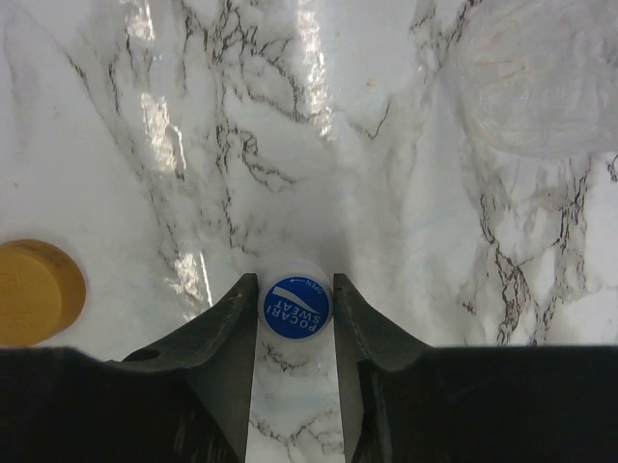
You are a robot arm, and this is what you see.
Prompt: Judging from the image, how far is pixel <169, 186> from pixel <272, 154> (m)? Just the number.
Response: 0.042

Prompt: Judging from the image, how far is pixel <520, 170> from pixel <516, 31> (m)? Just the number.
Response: 0.053

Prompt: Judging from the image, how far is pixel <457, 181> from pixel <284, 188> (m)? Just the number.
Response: 0.069

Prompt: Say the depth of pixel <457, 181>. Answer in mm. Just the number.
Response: 152

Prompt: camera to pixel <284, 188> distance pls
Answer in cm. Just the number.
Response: 14.8

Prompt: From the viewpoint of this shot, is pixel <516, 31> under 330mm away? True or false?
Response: true

